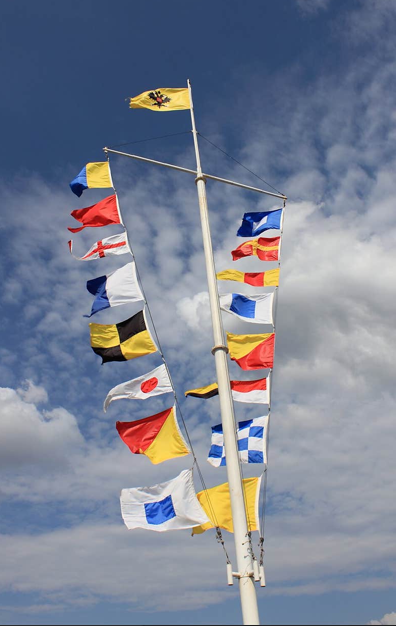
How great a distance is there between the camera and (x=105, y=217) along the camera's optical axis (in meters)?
17.8

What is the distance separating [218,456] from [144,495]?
230cm

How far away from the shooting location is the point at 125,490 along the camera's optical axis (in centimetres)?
1379

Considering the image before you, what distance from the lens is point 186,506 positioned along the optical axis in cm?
1343

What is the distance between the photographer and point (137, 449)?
14.5m

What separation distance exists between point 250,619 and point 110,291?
9.59 meters

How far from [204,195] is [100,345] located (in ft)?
18.6

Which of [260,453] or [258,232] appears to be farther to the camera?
[258,232]

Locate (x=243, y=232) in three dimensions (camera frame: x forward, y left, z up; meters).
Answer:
(18.50, -1.59, 2.83)

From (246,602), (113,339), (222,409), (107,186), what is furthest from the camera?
(107,186)

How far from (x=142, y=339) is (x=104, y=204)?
5.56 m

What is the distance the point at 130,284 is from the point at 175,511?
6767 millimetres

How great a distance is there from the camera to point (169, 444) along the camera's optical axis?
1428cm

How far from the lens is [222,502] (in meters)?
13.6

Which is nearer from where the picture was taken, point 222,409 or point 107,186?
point 222,409

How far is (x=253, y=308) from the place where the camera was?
16.0 meters

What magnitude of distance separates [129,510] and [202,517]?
1.91 m

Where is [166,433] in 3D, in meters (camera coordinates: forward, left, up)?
(14.39, 0.85, -3.27)

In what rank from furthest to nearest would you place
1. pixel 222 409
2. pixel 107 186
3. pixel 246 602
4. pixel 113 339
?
pixel 107 186
pixel 113 339
pixel 222 409
pixel 246 602

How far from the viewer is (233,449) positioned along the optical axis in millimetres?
12494

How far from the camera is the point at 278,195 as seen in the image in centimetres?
1811

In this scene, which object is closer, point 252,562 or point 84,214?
point 252,562

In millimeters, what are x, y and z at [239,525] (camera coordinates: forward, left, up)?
(11762, -916, -4686)
